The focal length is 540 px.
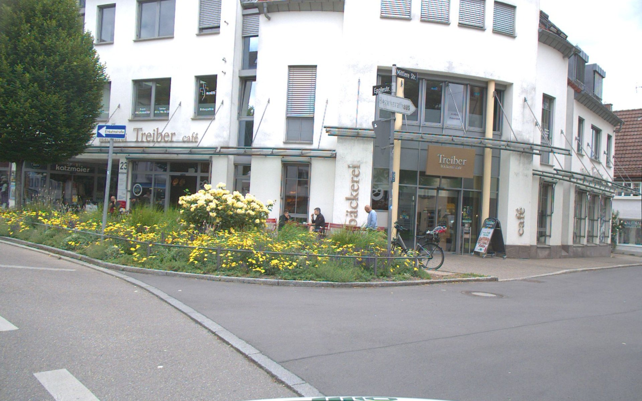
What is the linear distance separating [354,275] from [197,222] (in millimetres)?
4336

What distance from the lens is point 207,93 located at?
70.2ft

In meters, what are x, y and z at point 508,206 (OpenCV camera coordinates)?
(6.86, 0.32, 20.35)

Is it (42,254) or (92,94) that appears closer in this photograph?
(42,254)

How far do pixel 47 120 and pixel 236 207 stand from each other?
27.8 feet

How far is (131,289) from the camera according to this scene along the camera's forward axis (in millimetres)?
8122

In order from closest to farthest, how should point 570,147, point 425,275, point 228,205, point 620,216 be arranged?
point 425,275 < point 228,205 < point 570,147 < point 620,216

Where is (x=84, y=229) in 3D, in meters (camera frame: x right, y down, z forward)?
(-5.59, 0.72, 12.50)

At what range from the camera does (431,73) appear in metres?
19.6

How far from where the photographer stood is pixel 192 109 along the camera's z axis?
70.5 ft

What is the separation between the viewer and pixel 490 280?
40.8 ft

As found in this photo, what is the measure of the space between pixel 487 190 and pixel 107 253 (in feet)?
45.5

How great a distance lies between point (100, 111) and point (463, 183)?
1365 centimetres

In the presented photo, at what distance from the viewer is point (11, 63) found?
1662cm

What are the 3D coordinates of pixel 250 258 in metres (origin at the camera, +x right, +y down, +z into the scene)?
(-1.40, 1.08, 10.01)

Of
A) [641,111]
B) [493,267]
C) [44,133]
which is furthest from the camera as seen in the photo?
[641,111]

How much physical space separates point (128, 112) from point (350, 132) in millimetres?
10466

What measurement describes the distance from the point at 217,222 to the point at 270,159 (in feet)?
25.8

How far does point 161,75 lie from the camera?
22.2 metres

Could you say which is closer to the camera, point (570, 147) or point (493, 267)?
point (493, 267)

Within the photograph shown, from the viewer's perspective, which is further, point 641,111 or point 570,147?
point 641,111

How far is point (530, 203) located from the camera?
20.8 m

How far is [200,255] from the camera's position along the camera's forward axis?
397 inches
